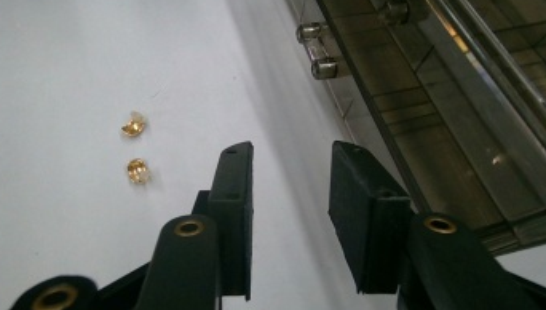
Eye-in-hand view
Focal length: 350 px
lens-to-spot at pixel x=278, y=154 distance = 21 cm
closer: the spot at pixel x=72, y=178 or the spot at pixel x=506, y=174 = the spot at pixel x=506, y=174
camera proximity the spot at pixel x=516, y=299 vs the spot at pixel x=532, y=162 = the spot at pixel x=516, y=299
